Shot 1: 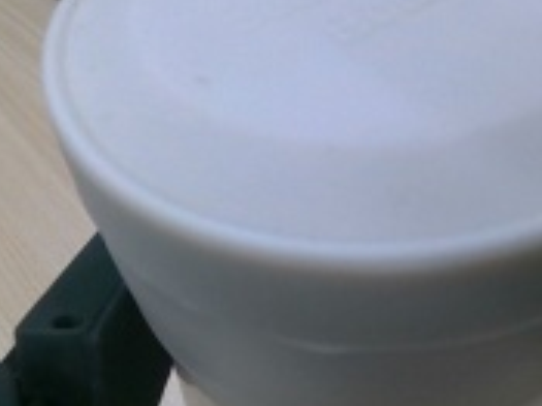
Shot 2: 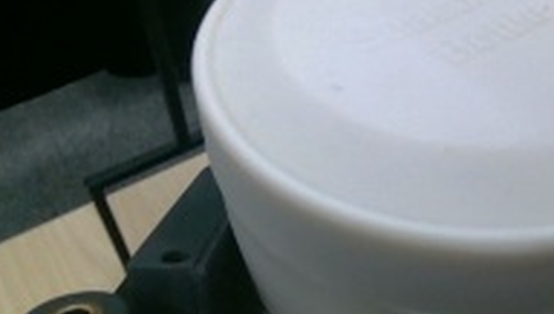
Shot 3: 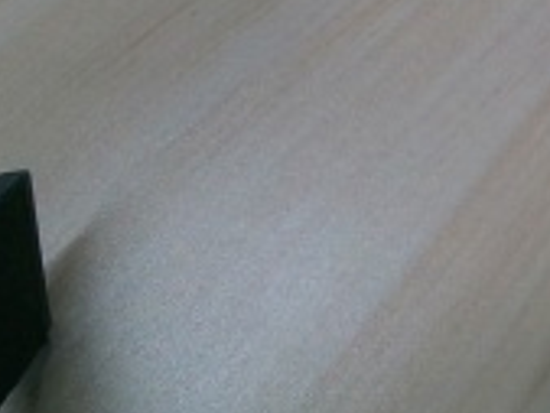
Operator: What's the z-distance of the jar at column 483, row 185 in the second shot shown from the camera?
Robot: 51 millimeters
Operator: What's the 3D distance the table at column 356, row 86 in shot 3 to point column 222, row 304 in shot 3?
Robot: 33 millimeters
